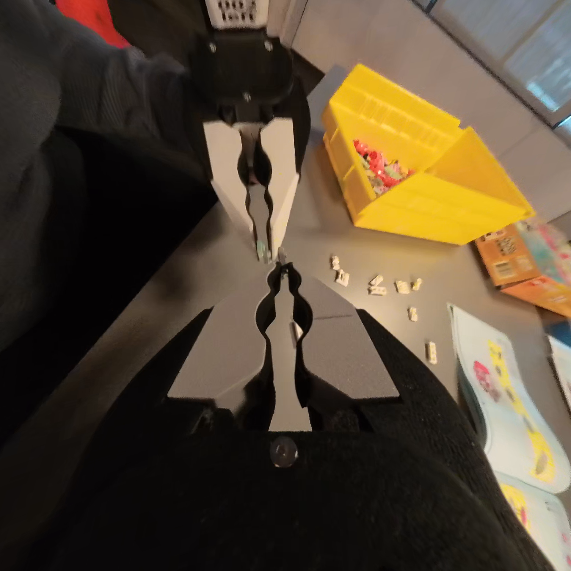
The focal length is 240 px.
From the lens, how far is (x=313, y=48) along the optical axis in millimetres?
2223

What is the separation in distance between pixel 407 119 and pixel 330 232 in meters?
0.277

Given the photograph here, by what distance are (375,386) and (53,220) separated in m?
0.268

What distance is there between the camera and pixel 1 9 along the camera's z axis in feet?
0.451

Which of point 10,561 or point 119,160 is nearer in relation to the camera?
point 10,561

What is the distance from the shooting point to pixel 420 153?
0.469 meters

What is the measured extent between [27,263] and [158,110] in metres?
0.182

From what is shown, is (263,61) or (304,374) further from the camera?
(263,61)

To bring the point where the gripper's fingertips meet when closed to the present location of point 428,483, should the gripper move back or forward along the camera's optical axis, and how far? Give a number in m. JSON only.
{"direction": "back", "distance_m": 0.108}

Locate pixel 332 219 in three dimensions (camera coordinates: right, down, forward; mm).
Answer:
(64, -88, 321)

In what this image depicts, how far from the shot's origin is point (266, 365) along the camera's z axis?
0.243 ft

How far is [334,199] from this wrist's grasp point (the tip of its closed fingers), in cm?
23.0

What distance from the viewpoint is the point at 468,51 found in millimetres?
2007

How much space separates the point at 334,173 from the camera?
37.5 centimetres

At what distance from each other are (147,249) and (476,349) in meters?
0.436

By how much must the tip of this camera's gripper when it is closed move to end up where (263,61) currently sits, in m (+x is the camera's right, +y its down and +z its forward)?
(-0.016, -0.147, 0.018)

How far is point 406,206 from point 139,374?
1.071 ft

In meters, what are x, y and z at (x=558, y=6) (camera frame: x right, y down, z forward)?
(1.979, -2.023, 1.740)

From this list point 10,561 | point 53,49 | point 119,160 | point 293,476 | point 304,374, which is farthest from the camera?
point 119,160

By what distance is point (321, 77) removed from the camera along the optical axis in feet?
7.726

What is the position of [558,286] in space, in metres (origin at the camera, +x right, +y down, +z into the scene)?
(0.461, 0.002, 0.405)

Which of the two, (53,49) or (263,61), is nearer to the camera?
(263,61)

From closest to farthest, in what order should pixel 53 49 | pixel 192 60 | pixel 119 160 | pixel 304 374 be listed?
pixel 304 374 → pixel 192 60 → pixel 53 49 → pixel 119 160

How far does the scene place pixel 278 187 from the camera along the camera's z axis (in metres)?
0.173

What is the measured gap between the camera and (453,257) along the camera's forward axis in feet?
1.361

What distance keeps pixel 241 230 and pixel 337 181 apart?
0.832ft

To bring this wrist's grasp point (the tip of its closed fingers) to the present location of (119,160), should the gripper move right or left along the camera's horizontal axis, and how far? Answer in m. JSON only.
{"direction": "left", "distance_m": 0.198}
